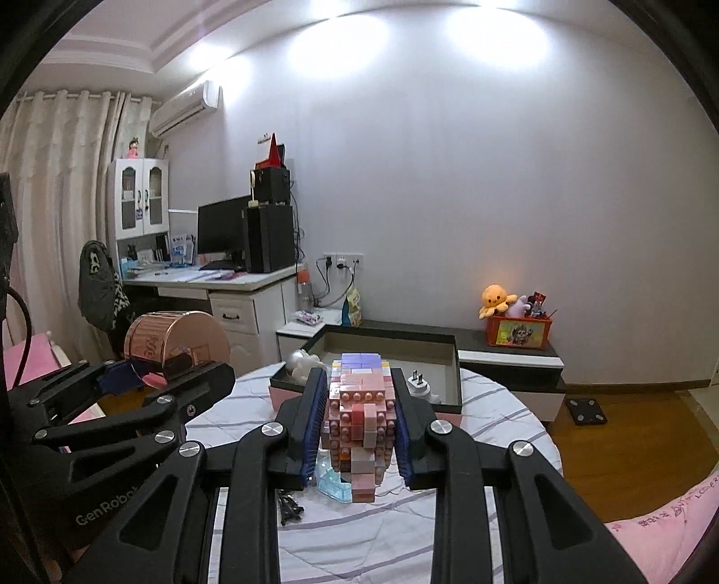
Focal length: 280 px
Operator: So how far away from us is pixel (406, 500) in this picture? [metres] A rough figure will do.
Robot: 0.24 m.
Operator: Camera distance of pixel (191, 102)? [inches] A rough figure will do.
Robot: 55 in.
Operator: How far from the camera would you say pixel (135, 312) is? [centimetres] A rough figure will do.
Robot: 140 cm.
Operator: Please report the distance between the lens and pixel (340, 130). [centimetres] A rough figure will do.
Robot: 133 cm.
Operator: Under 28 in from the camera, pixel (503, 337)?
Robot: Nope.
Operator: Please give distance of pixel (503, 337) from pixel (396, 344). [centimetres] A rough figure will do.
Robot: 89 cm.
